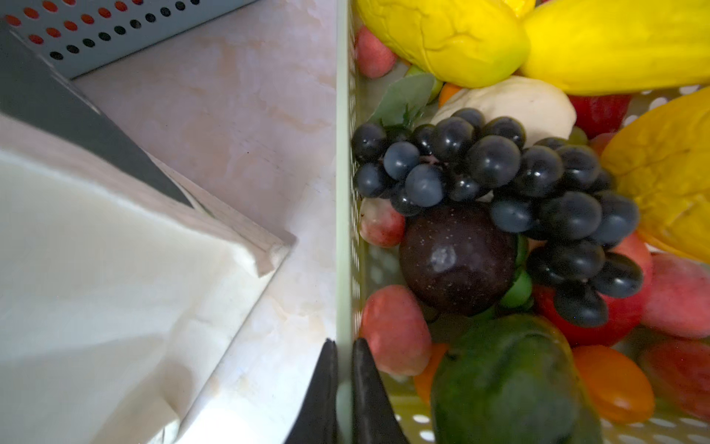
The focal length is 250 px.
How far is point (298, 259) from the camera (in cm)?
18.0
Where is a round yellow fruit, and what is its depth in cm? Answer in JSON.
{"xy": [464, 39], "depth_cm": 12.4}
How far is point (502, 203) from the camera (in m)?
0.099
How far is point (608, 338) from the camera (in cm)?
11.2
